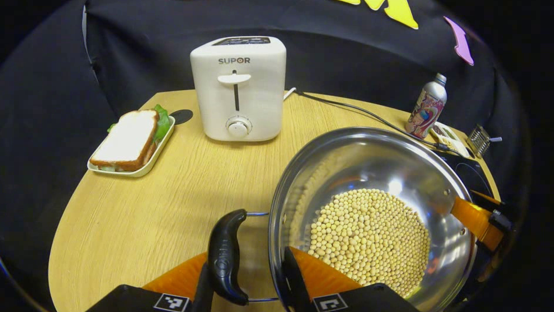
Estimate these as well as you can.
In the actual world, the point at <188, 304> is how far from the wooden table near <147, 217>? Around 0.171 meters
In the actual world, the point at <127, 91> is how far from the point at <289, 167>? Around 0.609 meters
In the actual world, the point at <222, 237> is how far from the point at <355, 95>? Around 0.601 meters
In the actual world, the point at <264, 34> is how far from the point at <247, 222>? Around 0.505 meters
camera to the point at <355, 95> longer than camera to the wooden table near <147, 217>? Yes
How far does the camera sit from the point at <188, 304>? Around 0.052 meters
